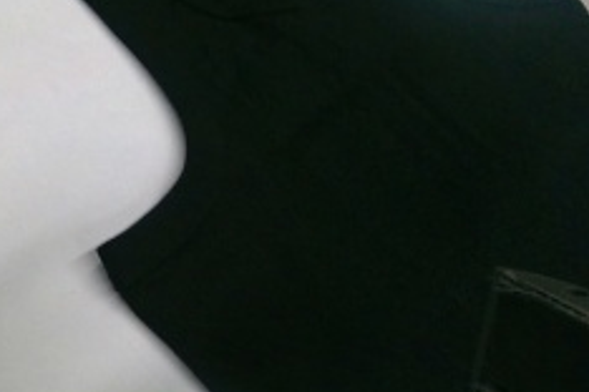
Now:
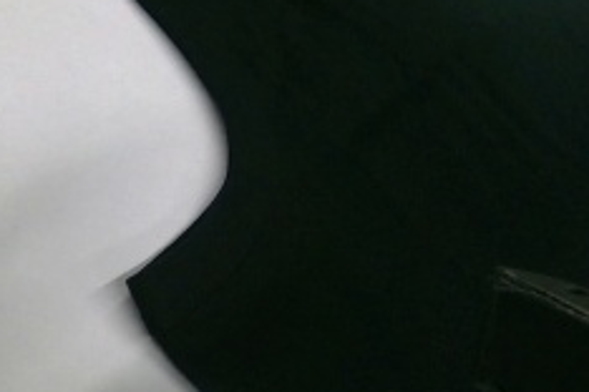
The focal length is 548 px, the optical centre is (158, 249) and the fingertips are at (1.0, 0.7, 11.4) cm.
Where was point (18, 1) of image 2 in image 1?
[12, 36]
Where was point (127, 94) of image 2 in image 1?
[102, 107]
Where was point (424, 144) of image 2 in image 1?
[355, 140]
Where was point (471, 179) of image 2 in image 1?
[397, 168]
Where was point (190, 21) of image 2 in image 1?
[156, 46]
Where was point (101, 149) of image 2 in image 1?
[80, 151]
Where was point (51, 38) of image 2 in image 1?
[39, 65]
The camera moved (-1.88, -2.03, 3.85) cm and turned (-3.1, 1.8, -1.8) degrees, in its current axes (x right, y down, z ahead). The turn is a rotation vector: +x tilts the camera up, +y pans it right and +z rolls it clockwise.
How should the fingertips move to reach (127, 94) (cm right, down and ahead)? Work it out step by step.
Match in image 1: (102, 107)
Lens distortion: small
Corrected for the turn = (102, 107) rotated by (3.1, -1.8, 1.8) degrees = (89, 72)
Shift in x = 89 − 127 = -38 px
Pixels from centre = 89 − 158 = -69 px
Depth = (focal length × move right − pixels from centre × move ahead) ÷ shift = (548 × (-1.88) − (-69) × 3.85) ÷ (-38) = (-1030.24 − (-265.65)) ÷ (-38) = -764.59 ÷ (-38) = 20.1 cm
Right of the camera = (x − centre x) × depth ÷ focal length = (127 − 158) × 20.1 ÷ 548 = -1.1 cm
Down from the camera = (y − centre y) × depth ÷ focal length = (94 − 249) × 20.1 ÷ 548 = -5.7 cm
Offset = (right, down, depth) − fingertips = (-1.1, -5.7, 20.1) − (1.0, 0.7, 11.4) = (-2.1, -6.4, 8.7) cm
Between the fingers? no
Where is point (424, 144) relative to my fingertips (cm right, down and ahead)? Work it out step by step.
Match in image 1: (355, 140)
Lens distortion: small
Corrected for the turn = (355, 140) rotated by (3.1, -1.8, 1.8) degrees = (342, 116)
Shift in x = 342 − 424 = -82 px
Pixels from centre = 342 − 158 = 184 px
Depth = (focal length × move right − pixels from centre × move ahead) ÷ shift = (548 × (-1.88) − 184 × 3.85) ÷ (-82) = (-1030.24 − 708.4) ÷ (-82) = -1738.64 ÷ (-82) = 21.2 cm
Right of the camera = (x − centre x) × depth ÷ focal length = (424 − 158) × 21.2 ÷ 548 = 10.3 cm
Down from the camera = (y − centre y) × depth ÷ focal length = (144 − 249) × 21.2 ÷ 548 = -4.1 cm
Offset = (right, down, depth) − fingertips = (10.3, -4.1, 21.2) − (1.0, 0.7, 11.4) = (9.3, -4.8, 9.8) cm
Between the fingers? no
